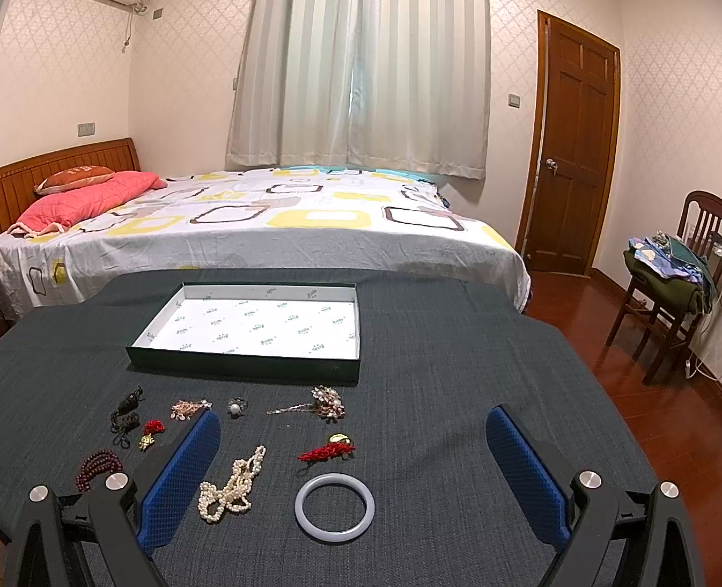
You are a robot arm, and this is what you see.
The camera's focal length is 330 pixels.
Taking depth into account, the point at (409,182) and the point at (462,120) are 59.8 cm apart.
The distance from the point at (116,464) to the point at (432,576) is 31.7 cm.
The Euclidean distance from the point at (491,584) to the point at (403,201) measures 114.9 cm.
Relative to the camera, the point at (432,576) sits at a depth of 18.1 cm.
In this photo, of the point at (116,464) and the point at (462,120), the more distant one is the point at (462,120).
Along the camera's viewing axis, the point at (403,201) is 116.7 cm out.
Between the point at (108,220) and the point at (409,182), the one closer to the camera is the point at (108,220).
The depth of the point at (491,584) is 16.7 cm.
